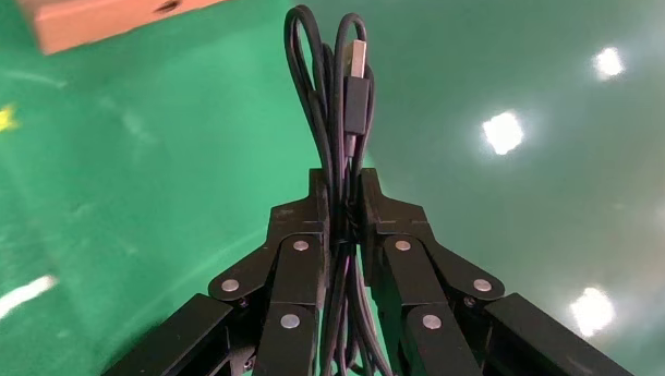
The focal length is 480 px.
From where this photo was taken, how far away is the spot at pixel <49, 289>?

about 29.5 cm

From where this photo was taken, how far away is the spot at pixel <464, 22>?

about 55.0 cm

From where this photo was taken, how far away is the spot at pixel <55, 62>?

about 31.7 cm

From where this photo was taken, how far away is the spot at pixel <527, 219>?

about 54.4 cm

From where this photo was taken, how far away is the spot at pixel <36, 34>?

about 31.4 cm

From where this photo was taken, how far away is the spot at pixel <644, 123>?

about 71.8 cm

